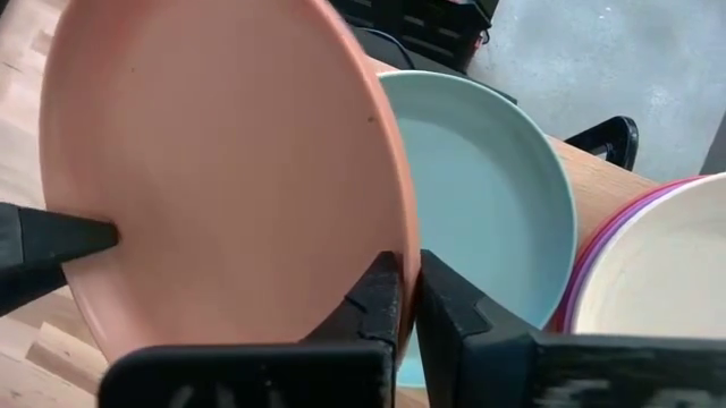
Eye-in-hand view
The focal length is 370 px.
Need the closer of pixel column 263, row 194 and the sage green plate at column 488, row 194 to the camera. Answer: Looks like pixel column 263, row 194.
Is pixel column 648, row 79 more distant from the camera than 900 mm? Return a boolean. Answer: true
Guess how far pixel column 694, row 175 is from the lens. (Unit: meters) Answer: I'd say 1.173 m.
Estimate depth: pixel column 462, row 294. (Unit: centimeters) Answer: The depth is 7.6 cm.
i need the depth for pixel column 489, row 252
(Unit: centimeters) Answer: Depth: 23.0 cm.
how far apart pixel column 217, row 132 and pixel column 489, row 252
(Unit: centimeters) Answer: Estimated: 17.1 cm.
